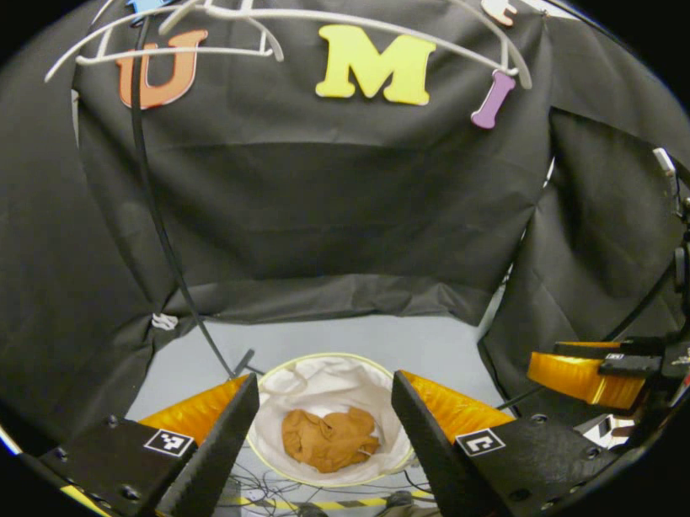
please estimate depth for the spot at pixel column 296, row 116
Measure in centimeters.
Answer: approximately 61.4 cm
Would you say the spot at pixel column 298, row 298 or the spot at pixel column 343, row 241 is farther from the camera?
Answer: the spot at pixel column 298, row 298
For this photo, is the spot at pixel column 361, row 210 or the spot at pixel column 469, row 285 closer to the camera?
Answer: the spot at pixel column 361, row 210
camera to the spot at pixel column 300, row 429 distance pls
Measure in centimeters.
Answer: approximately 45.3 cm
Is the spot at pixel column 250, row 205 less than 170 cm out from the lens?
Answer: yes
